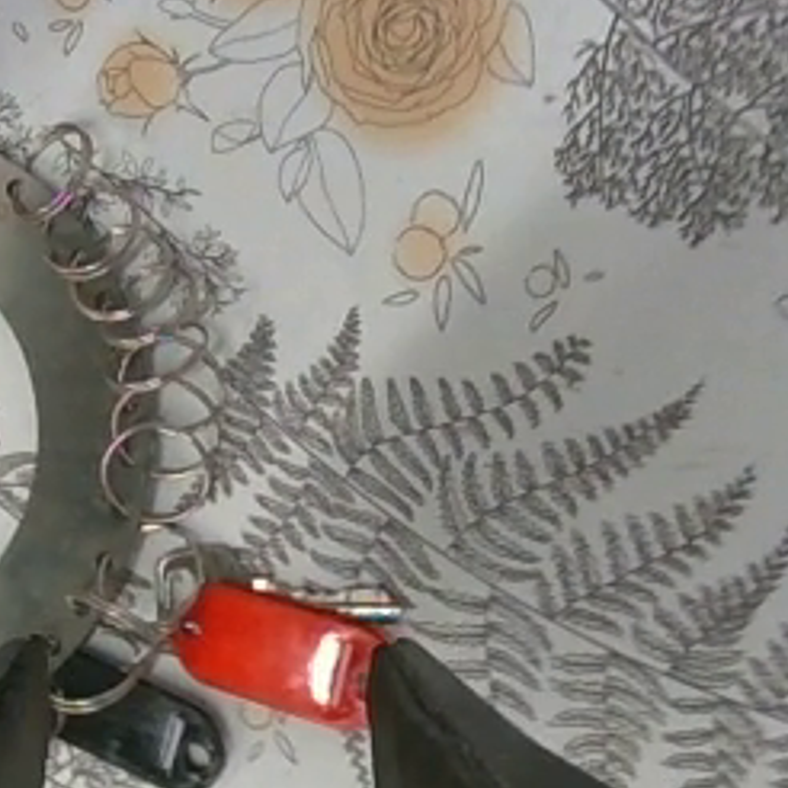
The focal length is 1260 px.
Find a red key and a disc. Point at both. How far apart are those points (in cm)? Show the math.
Red key: at (286, 648), depth ≈ 25.6 cm
Disc: at (81, 462), depth ≈ 27.2 cm
Difference in the image plane ≈ 5.8 cm
Depth difference = 27.2 - 25.6 = 1.6 cm
Distance = sqrt(difference in the image plane^2 + depth difference^2) = sqrt(5.8^2 + 1.6^2) = 6.0 cm
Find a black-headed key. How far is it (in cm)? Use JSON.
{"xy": [145, 738], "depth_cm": 27.1}
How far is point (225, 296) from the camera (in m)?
0.26
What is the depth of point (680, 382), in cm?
23.1
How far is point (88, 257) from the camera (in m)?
0.27
